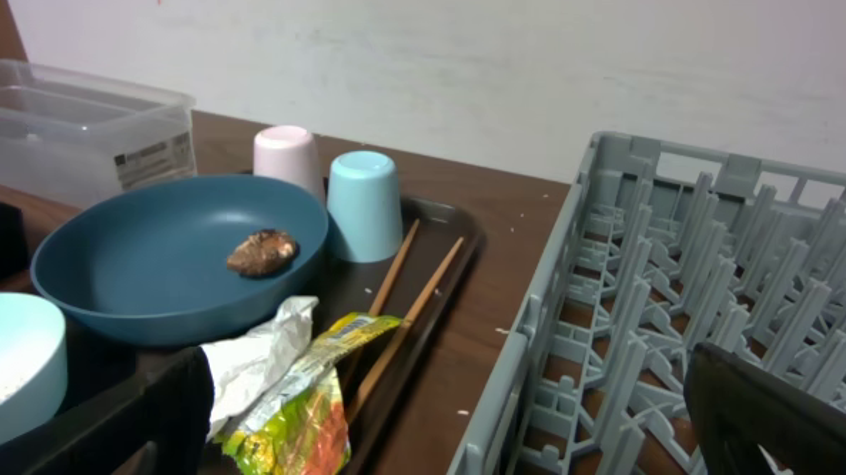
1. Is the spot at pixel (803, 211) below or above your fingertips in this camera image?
Above
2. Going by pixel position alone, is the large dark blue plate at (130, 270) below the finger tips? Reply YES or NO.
NO
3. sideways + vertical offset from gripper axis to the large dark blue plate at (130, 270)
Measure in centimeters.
Left: 26.4 centimeters; down: 12.5 centimeters
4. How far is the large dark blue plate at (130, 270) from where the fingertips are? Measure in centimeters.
38.5 centimeters
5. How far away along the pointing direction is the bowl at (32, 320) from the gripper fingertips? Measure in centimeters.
14.9 centimeters
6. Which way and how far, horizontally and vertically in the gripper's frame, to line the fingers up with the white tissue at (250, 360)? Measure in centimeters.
Left: 11.6 centimeters; down: 11.5 centimeters
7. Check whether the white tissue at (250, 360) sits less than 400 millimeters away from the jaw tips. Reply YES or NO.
YES
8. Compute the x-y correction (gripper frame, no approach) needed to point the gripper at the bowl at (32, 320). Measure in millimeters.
Left: 250 millimeters; down: 98 millimeters
